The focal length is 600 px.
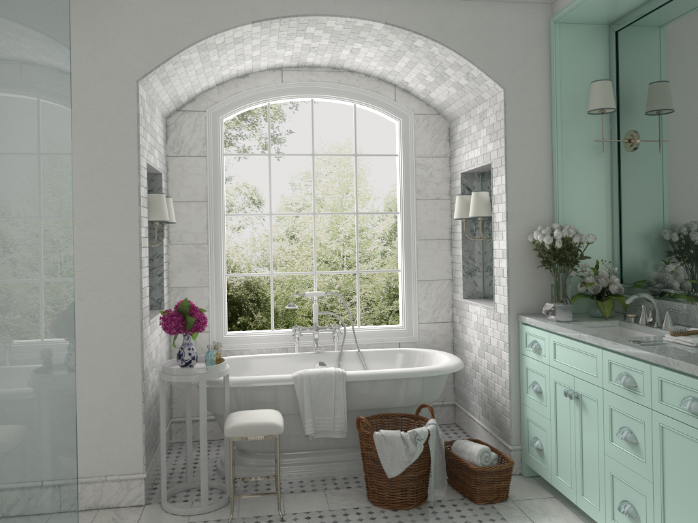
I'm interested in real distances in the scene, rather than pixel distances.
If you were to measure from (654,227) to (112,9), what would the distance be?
377 centimetres

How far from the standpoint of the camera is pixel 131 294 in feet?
12.8

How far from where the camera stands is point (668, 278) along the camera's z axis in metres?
3.79

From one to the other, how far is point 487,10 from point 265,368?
10.5 ft

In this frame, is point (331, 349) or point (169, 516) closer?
point (169, 516)

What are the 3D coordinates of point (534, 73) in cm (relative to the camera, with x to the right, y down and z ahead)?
(133, -117, 433)

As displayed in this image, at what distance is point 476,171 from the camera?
5139 mm

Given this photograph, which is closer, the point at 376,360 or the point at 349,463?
the point at 349,463

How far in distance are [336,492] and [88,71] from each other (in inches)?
126

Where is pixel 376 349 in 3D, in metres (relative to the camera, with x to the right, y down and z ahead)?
(0.23, 0.96, 5.10)

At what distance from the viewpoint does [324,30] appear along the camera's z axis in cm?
438

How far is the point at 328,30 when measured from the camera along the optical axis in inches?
173

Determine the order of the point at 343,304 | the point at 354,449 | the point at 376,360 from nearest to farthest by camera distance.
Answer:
1. the point at 354,449
2. the point at 376,360
3. the point at 343,304

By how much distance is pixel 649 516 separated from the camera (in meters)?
2.88

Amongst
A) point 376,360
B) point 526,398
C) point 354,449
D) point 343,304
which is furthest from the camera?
point 343,304

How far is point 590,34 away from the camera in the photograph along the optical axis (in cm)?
434

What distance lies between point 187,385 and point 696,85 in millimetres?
3725

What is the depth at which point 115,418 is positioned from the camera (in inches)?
153

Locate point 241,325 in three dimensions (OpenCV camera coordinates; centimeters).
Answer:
(-182, 152, 1021)

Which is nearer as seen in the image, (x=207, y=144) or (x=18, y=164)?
(x=18, y=164)

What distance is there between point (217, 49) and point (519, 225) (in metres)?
2.48

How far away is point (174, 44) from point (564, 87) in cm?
270

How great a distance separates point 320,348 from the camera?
4868 millimetres
